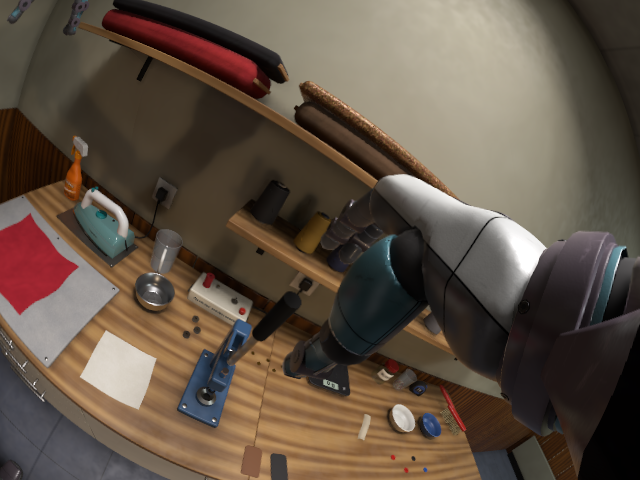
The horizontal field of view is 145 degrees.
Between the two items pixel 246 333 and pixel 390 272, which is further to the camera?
pixel 246 333

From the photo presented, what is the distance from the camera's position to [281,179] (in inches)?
28.78

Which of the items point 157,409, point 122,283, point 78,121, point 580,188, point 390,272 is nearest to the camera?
point 390,272

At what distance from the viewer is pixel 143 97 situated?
1.990 ft

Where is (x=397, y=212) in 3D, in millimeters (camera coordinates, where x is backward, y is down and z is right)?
(-113, -13, 36)

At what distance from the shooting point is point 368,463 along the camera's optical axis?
537 mm

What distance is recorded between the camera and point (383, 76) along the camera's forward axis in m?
0.61

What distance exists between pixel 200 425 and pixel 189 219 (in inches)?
24.81

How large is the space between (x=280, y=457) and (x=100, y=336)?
520 millimetres

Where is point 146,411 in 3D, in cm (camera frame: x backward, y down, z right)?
(-35.7, 36.4, -36.8)

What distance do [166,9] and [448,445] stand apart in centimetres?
175.1

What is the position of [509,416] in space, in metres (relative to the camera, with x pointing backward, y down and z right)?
(-1.488, 1.675, 1.798)

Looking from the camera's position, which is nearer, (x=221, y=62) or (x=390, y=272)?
(x=390, y=272)

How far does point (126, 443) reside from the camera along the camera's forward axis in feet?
1.35

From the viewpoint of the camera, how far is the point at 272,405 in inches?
22.70

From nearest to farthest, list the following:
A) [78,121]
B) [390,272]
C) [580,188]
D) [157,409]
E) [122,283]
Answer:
[390,272], [157,409], [122,283], [78,121], [580,188]

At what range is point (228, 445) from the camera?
0.41m

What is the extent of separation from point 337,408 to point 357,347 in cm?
76.0

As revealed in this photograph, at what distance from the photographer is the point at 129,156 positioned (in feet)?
2.24

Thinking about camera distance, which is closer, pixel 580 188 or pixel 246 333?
pixel 246 333

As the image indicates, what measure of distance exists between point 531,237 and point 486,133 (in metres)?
0.85

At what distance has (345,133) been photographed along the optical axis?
0.47 meters

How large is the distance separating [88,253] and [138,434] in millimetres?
540
